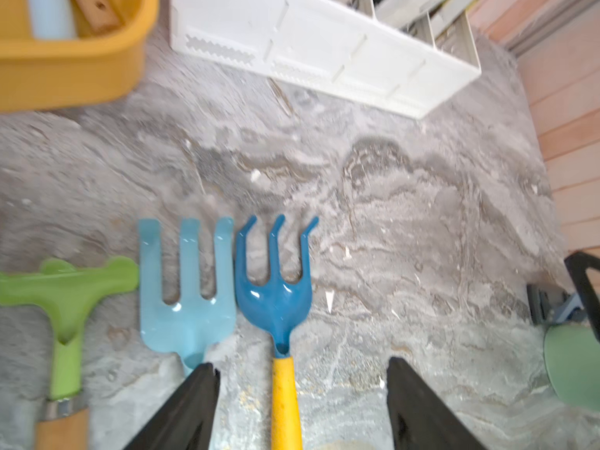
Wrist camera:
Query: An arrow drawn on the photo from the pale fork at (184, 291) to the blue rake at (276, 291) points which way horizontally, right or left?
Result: right
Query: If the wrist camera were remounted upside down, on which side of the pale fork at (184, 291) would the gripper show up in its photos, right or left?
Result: left
